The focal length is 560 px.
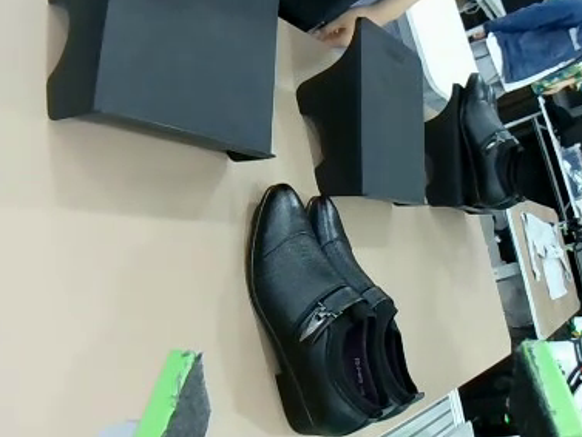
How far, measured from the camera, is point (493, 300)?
121.5 cm

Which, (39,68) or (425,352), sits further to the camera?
(425,352)

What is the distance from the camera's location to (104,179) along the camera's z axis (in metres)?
0.457

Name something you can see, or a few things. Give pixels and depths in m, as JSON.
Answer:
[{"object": "buckled shoes", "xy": [318, 320], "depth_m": 0.530}]

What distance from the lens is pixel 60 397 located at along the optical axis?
1.202ft

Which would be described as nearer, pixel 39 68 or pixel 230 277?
pixel 39 68

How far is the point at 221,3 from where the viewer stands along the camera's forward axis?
50.1cm

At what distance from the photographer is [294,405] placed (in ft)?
1.780

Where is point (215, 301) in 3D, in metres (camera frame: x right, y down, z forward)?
(-0.072, 0.078, 0.522)

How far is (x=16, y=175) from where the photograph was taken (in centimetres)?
38.7

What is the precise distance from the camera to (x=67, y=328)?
1.280 feet

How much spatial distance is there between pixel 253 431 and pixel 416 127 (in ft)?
1.749

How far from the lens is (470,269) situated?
3.725ft

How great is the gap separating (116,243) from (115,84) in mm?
130

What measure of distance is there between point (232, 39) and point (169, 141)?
0.376ft

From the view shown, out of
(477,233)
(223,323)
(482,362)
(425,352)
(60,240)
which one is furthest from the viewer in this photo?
(477,233)

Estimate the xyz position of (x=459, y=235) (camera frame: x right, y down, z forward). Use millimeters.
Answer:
(352, 37, 1138)

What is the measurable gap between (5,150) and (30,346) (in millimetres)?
144
